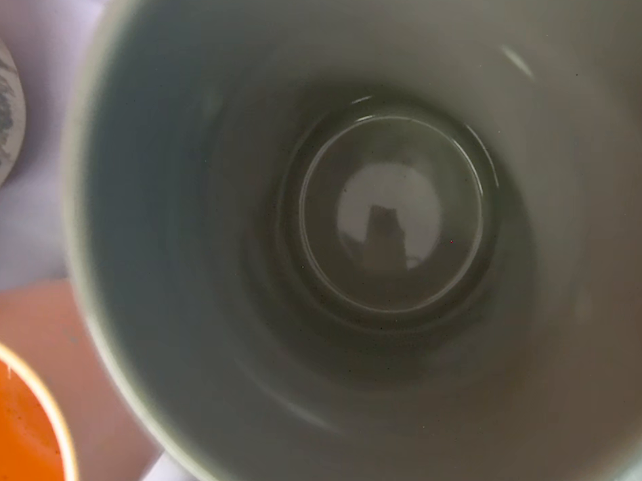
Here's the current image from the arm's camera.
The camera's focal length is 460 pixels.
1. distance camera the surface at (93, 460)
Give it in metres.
approximately 0.152 metres
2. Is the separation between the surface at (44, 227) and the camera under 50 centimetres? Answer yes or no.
yes
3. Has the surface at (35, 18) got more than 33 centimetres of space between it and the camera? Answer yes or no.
no
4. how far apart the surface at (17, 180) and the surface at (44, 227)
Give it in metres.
approximately 0.024 metres
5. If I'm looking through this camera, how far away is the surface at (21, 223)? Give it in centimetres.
approximately 24.2 centimetres
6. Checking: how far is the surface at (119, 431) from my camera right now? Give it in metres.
approximately 0.168 metres
